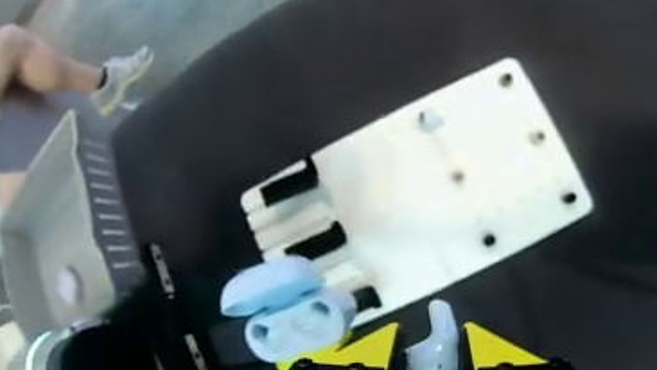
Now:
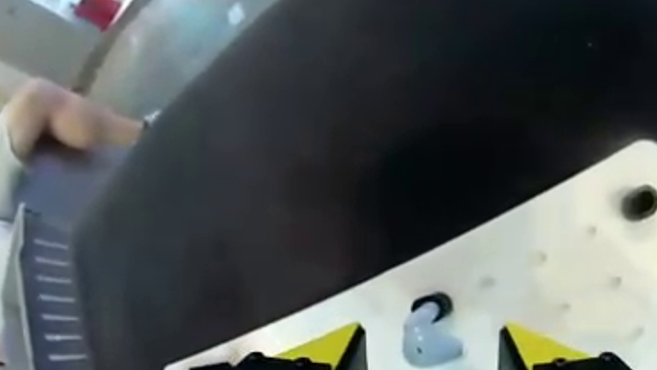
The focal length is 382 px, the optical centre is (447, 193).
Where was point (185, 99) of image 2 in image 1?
[256, 30]
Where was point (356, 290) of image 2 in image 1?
[390, 115]
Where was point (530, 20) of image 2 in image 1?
[466, 11]
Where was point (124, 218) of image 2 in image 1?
[193, 108]
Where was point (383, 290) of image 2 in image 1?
[403, 114]
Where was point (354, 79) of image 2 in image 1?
[384, 28]
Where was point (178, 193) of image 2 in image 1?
[258, 84]
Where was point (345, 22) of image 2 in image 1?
[376, 0]
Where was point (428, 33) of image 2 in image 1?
[420, 11]
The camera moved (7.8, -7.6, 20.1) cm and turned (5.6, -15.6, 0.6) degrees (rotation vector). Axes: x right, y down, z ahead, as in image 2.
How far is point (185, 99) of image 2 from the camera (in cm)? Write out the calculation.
In image 1: (256, 30)
Lens distortion: too large to triangulate
Depth by eye ≈ 21.8 cm
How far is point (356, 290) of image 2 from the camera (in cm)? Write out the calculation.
In image 1: (390, 115)
Lens distortion: small
Without the rotation = (390, 115) rotated by (-5.6, 15.6, -0.6) degrees = (494, 154)
Parallax in x = 494 - 356 = 138 px
Pixels from centre = 494 - 447 = 47 px
Depth = (focal length · move right - pixels from centre · move ahead) / parallax = (382 · 7.8 - 47 · 20.1) / 138 = (2979.6 - 944.7) / 138 = 2034.9 / 138 = 14.7 cm
